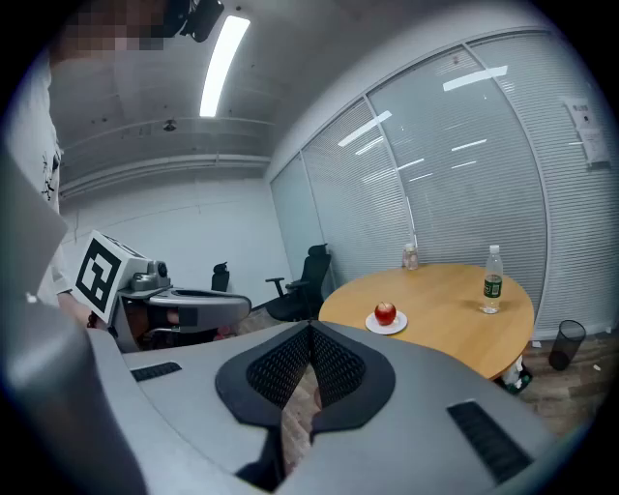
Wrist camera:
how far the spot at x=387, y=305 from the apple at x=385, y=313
1.3 inches

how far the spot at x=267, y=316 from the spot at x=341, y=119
109.8 inches

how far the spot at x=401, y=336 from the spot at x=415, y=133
53.8 inches

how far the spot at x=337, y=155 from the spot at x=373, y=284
54.3 inches

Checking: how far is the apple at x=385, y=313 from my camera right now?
17.1 inches

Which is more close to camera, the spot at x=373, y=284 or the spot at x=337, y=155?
the spot at x=373, y=284

